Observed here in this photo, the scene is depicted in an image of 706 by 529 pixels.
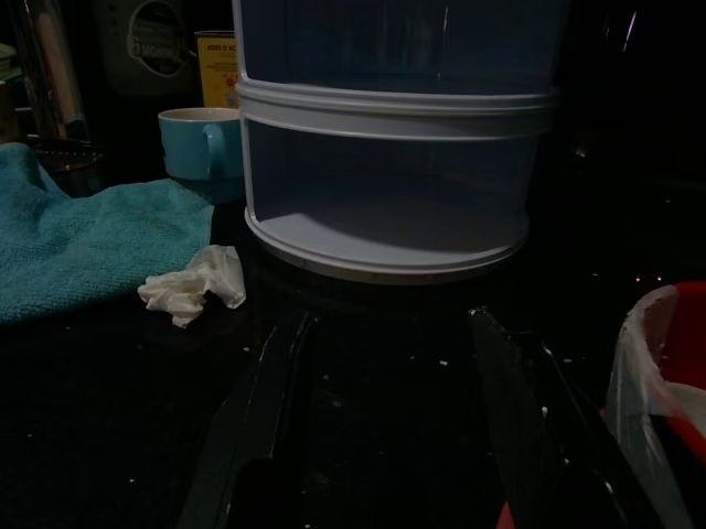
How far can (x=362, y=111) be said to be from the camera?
250 millimetres

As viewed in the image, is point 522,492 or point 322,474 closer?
point 522,492

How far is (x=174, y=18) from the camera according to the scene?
0.454 metres

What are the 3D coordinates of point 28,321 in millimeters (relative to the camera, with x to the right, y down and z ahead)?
(-179, 32, 241)

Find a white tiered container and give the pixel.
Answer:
(386, 165)

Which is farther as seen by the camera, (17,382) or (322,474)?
(17,382)

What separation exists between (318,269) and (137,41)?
326mm

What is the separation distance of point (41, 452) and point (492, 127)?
0.884ft

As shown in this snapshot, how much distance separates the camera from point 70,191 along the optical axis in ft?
1.257

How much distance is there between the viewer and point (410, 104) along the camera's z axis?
0.798ft

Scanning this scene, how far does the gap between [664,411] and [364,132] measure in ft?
0.662

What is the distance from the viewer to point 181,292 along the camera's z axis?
0.828ft

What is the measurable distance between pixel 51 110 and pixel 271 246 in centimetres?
30.4

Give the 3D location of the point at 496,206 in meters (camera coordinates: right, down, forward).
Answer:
(0.122, -0.049, 0.389)

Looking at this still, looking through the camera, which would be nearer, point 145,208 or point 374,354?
point 374,354

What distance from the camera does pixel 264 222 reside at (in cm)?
33.0

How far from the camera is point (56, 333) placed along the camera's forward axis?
235 millimetres

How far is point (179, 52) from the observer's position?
47.0 centimetres
